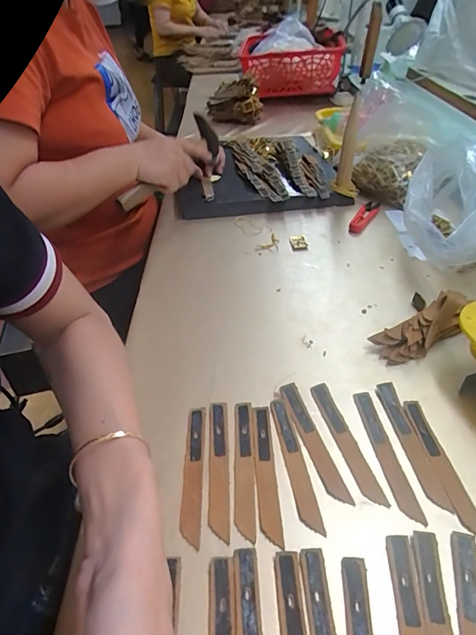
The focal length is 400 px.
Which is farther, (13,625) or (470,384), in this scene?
(470,384)

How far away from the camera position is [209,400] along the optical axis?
40.1 cm

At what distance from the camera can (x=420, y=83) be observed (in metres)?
1.091

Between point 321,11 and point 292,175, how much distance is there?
6.099 ft

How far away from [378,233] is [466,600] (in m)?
0.488

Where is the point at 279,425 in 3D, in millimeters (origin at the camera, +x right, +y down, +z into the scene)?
(40, 103, 382)

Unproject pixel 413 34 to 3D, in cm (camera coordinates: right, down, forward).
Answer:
(39.0, -62.7, 89.2)

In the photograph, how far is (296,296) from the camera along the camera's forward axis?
0.526 meters

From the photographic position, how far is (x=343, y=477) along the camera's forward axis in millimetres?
344

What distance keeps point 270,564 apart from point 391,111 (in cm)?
71.0

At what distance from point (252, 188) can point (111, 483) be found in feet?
1.924

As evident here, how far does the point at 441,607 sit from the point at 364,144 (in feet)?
2.475

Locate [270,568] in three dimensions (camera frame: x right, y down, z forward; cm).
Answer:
(2.3, 18.3, 29.3)

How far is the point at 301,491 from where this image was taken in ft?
1.098

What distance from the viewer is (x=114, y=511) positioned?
21.9cm

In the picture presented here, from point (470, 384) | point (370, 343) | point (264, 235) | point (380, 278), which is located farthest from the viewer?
point (264, 235)

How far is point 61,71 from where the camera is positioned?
0.515 meters

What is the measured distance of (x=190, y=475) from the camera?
34.7cm

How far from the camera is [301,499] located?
33.0 cm

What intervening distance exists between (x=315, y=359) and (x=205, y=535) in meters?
0.212

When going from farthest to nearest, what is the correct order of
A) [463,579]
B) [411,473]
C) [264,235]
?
[264,235] > [411,473] > [463,579]

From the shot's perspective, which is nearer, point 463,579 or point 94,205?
point 463,579

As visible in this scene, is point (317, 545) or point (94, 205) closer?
point (317, 545)
